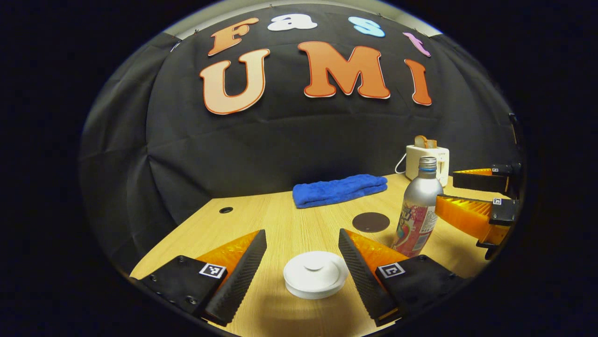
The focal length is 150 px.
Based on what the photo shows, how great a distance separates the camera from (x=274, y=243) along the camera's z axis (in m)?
0.313

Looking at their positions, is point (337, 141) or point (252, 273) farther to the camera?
point (337, 141)

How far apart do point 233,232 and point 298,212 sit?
0.685 feet

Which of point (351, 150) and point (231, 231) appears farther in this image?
point (351, 150)

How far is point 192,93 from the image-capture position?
17.33 inches

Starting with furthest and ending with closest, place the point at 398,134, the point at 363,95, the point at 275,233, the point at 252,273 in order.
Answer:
the point at 398,134 > the point at 363,95 > the point at 275,233 > the point at 252,273

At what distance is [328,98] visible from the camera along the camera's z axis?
489 millimetres

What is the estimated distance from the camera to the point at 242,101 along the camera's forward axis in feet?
1.594

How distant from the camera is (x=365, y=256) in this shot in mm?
90

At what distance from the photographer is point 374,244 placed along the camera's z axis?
0.107m

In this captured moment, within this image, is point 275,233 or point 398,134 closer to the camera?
point 275,233

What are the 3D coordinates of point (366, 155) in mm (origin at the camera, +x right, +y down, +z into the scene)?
(269, -93, 585)

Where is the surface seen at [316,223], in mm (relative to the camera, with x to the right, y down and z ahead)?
(39, 144, 381)

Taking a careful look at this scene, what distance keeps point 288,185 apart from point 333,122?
13.11 inches

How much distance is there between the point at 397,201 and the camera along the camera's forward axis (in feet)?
1.340

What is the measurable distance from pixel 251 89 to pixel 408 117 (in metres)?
0.670

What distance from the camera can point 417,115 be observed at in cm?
50.6

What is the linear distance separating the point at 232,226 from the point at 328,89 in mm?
609

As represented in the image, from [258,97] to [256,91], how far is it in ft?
0.096

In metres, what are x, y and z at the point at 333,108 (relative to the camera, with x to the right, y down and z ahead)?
(0.118, -0.276, 0.503)

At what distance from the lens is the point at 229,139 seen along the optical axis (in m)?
0.536

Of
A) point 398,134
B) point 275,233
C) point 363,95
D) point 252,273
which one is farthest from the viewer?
point 398,134

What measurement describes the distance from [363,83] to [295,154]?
1.373 ft
